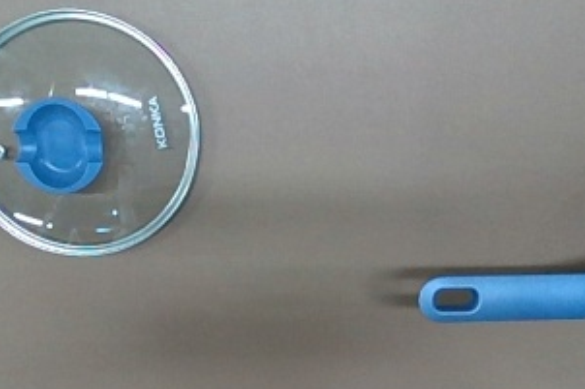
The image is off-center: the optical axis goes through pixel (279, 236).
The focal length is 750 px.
<question>Tell me the x, y and z of the blue knob as seen from the camera, in centimetres, with x right, y down, z forward.</question>
<answer>-14.0, -5.0, 48.2</answer>
